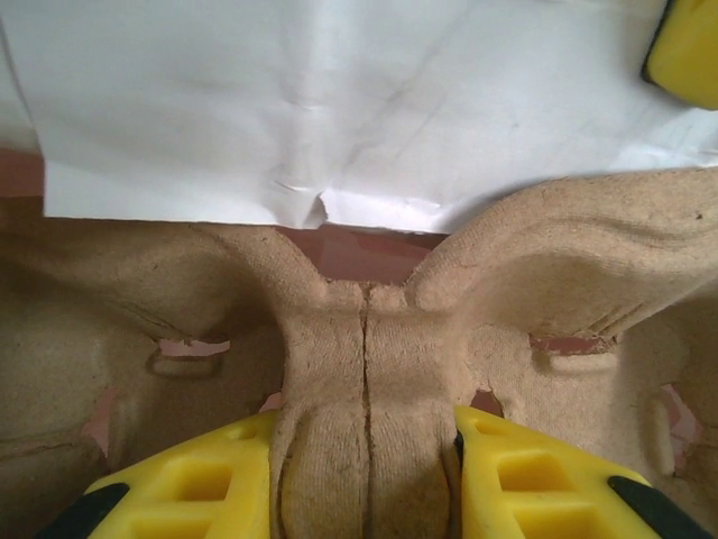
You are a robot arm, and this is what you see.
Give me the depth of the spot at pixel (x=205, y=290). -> about 3.4 inches
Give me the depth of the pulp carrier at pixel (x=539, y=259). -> about 3.1 inches
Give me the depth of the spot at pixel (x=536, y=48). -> about 2.6 inches
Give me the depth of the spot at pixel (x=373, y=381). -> about 3.0 inches
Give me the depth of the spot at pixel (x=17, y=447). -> about 3.5 inches
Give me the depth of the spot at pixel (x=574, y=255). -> about 3.1 inches
